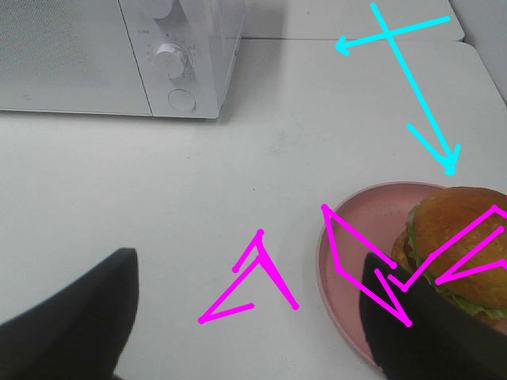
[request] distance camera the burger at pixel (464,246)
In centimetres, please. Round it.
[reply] 29
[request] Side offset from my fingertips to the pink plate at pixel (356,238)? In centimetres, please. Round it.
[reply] right 11
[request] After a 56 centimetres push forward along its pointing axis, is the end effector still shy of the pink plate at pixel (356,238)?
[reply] no
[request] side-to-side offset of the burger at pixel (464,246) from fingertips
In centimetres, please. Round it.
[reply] right 16
